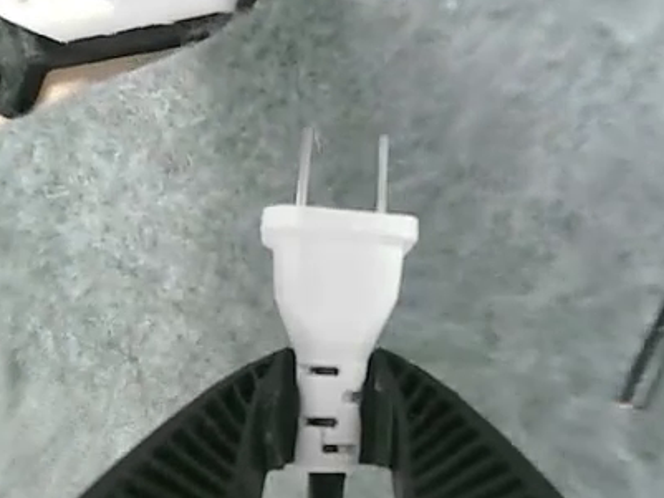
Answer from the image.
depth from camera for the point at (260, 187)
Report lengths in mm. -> Around 174mm.
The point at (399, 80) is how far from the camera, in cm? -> Around 16.3cm.
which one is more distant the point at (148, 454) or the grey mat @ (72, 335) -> The grey mat @ (72, 335).
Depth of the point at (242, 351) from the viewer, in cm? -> Around 18.1cm.
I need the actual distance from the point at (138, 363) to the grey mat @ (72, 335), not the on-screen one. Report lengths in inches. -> Around 0.7in.
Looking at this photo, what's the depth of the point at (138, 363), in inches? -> Around 7.4in.
